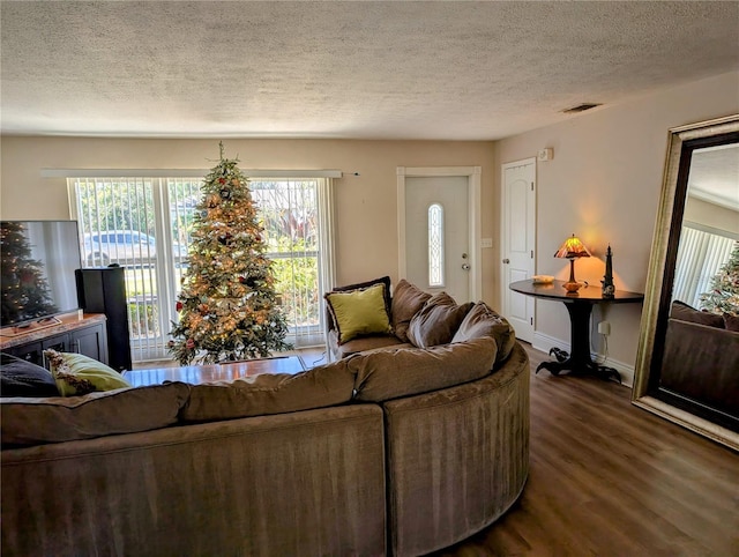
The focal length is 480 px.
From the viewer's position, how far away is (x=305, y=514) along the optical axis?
71.2 inches

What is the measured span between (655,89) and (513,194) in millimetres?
2126

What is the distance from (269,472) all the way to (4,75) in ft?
9.33

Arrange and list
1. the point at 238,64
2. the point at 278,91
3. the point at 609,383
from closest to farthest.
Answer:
the point at 238,64 → the point at 278,91 → the point at 609,383

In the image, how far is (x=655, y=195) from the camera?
3754 millimetres

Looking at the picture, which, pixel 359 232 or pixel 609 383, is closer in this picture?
pixel 609 383

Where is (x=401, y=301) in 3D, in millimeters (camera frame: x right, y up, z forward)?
(280, -198, 4211)

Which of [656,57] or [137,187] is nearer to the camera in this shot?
[656,57]

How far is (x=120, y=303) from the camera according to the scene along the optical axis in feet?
15.2

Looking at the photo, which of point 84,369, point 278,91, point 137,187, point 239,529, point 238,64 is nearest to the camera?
point 239,529

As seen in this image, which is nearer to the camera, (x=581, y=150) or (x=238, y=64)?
(x=238, y=64)

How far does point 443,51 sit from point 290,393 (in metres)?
1.99

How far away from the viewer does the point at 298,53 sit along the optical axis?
8.54 ft

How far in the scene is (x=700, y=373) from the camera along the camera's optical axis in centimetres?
327

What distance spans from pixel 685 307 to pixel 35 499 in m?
3.87

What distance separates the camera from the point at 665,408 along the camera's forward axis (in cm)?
340

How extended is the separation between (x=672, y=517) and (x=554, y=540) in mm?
628

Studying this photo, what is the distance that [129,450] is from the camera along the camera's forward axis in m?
1.63

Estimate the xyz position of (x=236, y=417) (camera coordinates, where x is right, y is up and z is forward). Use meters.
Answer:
(-0.50, -0.52, 1.78)

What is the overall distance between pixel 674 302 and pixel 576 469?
1.62 metres

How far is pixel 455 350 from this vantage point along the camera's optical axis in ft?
7.05

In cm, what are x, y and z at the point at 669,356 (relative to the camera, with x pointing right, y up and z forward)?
(220, -57, 350)

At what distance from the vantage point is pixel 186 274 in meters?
4.46
